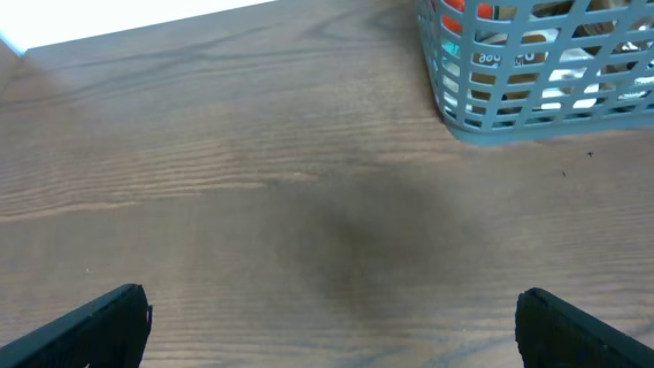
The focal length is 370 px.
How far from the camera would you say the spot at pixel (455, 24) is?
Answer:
about 0.276 m
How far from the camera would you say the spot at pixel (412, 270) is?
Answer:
about 0.356 m
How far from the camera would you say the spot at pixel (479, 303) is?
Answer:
about 0.331 m
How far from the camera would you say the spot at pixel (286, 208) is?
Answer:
about 0.413 m
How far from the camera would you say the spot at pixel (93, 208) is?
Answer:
about 0.460 m
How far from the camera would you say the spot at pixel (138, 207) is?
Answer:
about 0.449 m
